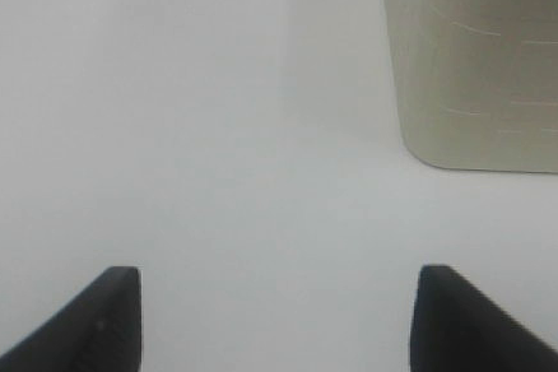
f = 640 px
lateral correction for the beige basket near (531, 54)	Right
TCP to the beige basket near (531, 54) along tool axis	25.5 centimeters
